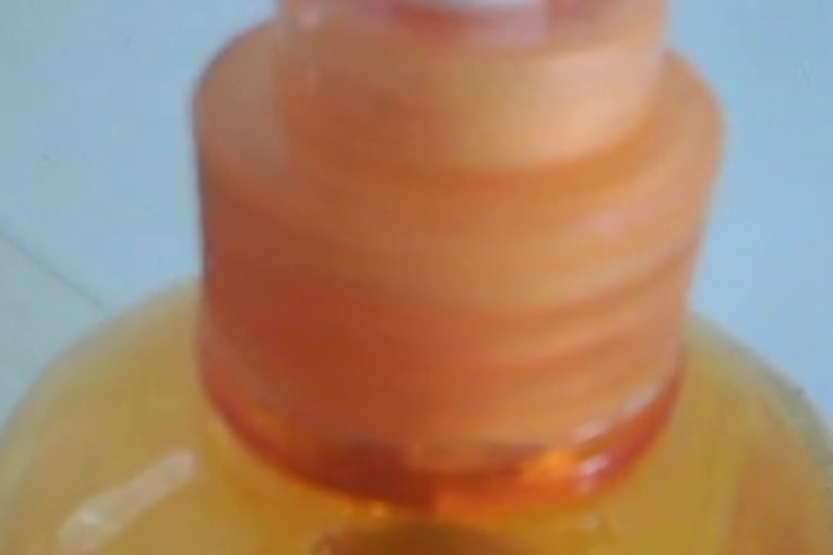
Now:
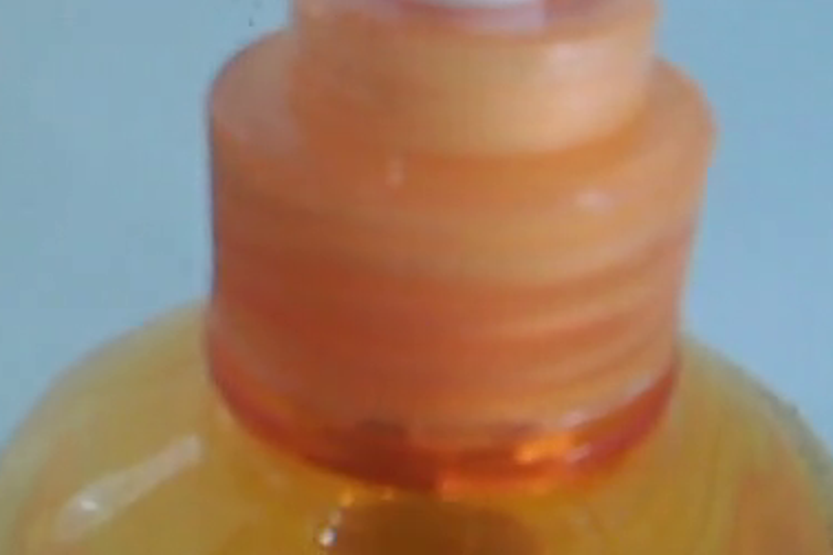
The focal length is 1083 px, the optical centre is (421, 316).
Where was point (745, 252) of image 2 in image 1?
out of view
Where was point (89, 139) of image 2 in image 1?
out of view
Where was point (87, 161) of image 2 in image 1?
out of view
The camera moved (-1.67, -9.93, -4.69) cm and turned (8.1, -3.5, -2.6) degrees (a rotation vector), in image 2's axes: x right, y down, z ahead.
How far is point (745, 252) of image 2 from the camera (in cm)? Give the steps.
Same point in image 1: out of view, so can't triangulate
Depth ≈ 38.2 cm
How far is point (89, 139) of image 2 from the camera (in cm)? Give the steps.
Same point in image 1: out of view, so can't triangulate
Depth ≈ 50.7 cm
